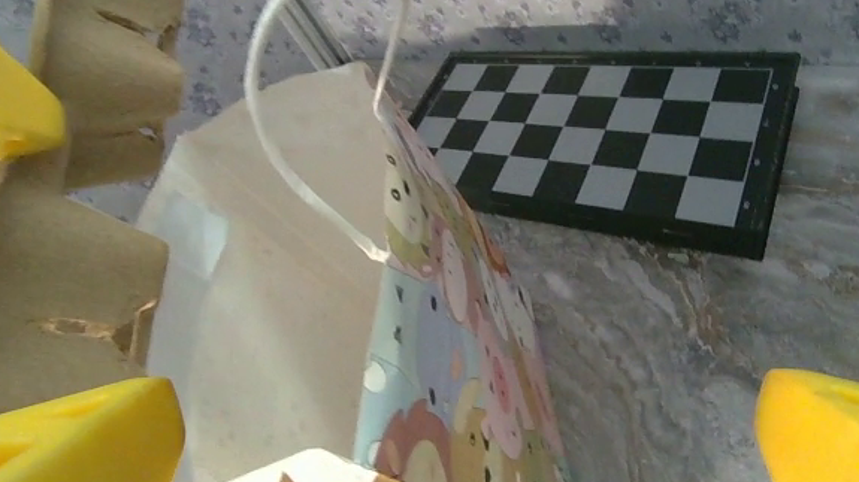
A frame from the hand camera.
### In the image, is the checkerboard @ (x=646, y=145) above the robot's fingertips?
yes

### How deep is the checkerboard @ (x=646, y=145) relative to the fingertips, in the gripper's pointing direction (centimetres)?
about 38.1cm

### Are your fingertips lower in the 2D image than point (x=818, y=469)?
no

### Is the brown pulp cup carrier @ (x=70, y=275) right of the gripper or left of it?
left

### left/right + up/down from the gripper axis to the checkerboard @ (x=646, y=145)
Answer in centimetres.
15.2cm to the right / 10.6cm down

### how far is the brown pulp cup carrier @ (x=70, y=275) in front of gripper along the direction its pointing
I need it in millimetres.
about 61mm

